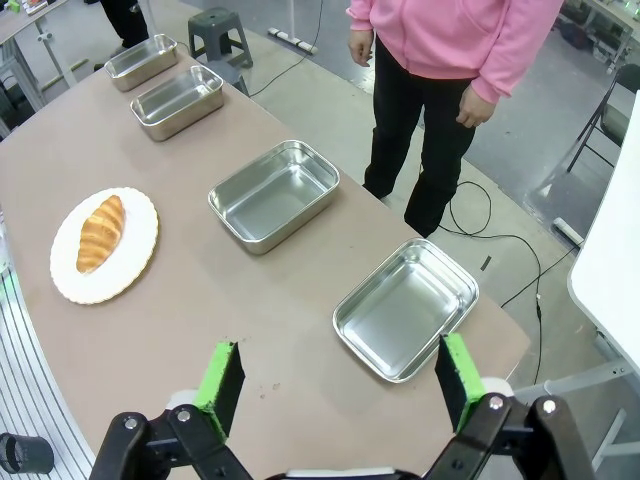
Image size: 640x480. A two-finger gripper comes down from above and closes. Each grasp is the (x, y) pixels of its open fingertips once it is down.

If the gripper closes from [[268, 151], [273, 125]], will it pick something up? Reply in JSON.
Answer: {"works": false, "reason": "misses"}

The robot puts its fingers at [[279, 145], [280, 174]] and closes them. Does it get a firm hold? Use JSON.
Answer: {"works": true}

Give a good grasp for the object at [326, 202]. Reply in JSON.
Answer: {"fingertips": [[218, 237], [239, 225]]}

